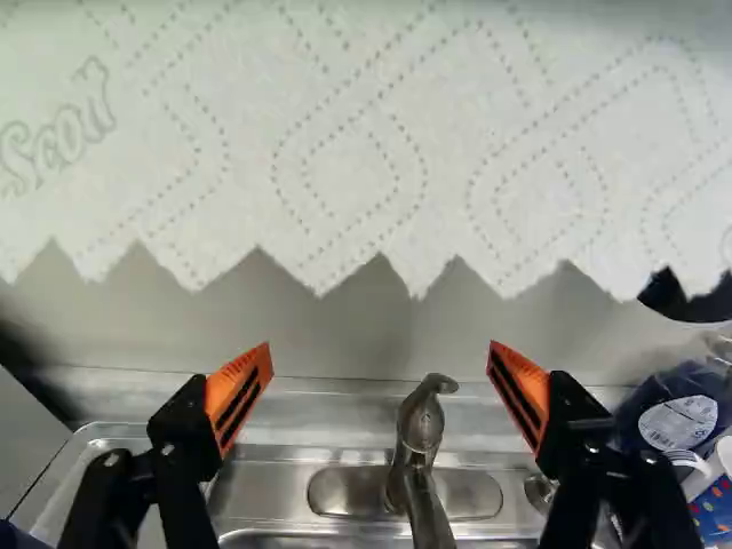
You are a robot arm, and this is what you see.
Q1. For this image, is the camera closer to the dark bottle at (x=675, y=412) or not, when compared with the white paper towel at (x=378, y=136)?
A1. nope

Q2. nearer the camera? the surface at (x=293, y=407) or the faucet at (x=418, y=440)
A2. the faucet at (x=418, y=440)

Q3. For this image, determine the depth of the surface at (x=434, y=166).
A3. 5.6 cm

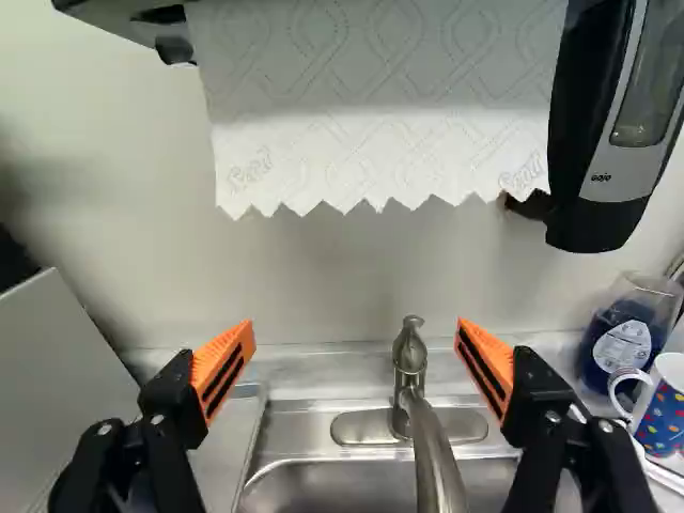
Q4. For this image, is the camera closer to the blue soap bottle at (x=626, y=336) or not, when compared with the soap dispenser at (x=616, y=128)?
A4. nope

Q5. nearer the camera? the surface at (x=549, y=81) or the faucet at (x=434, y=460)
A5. the surface at (x=549, y=81)

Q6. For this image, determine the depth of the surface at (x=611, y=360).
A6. 39.4 cm

